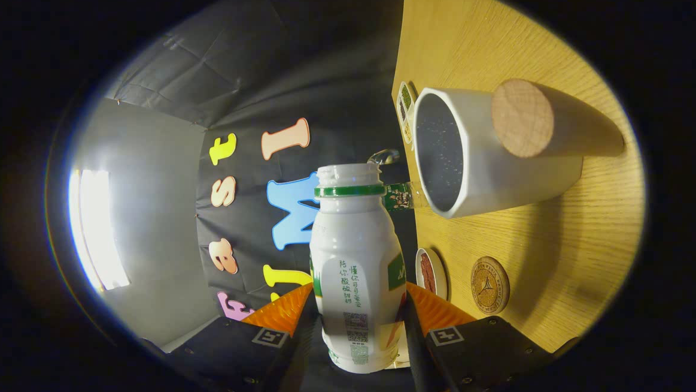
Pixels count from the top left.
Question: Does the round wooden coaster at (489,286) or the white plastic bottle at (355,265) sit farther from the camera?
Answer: The round wooden coaster is deeper.

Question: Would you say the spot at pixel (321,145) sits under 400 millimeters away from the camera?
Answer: no

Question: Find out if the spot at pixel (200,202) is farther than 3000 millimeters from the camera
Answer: no

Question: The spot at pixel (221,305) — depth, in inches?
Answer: Somewhere near 34.1 inches.

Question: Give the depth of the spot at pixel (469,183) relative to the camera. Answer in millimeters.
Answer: It's about 65 millimeters away.

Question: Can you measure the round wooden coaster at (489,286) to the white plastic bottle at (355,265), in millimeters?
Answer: Roughly 165 millimeters in a straight line.

